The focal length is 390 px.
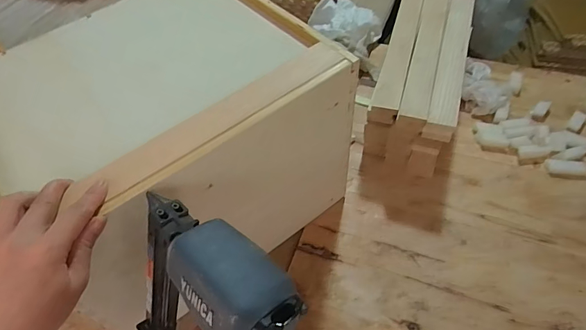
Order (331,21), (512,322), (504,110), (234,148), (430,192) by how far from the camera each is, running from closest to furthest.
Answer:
(234,148) → (512,322) → (430,192) → (504,110) → (331,21)

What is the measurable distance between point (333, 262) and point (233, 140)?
286mm

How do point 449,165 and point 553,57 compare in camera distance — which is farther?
point 553,57

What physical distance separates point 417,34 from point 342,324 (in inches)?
19.50

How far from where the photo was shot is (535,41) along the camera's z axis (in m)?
1.615

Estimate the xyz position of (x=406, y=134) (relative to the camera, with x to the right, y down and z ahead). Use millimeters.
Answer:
(174, -46, 612)

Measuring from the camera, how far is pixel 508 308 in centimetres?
52.8

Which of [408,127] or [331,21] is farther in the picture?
[331,21]

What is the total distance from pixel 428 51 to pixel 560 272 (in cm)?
38.3

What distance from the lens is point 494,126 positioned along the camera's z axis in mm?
698

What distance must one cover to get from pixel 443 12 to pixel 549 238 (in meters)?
0.419

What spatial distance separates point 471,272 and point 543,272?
0.326 ft

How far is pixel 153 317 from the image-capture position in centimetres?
41.1

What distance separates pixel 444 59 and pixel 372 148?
0.588ft

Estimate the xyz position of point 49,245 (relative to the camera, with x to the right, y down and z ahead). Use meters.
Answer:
(-0.185, 0.062, 0.287)

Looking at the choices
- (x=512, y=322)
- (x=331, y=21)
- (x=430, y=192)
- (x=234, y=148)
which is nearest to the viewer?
(x=234, y=148)

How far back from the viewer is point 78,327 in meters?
0.543

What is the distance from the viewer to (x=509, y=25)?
1.890 m

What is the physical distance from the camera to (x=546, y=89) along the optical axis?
29.76 inches

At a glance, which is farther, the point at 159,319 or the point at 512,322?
the point at 512,322

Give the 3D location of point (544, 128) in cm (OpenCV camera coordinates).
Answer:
(42.2, -6.0, 67.5)

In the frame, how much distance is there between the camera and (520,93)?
0.763 m

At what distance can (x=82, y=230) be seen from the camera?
31.3 cm
